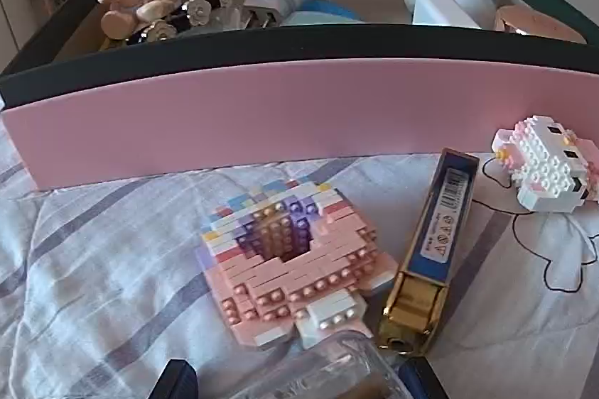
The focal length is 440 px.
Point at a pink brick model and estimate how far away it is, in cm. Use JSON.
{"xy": [288, 258], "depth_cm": 12.5}
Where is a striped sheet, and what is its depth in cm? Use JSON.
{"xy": [4, 315], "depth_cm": 13.0}
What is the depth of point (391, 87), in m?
0.151
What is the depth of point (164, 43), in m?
0.134
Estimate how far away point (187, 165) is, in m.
0.173
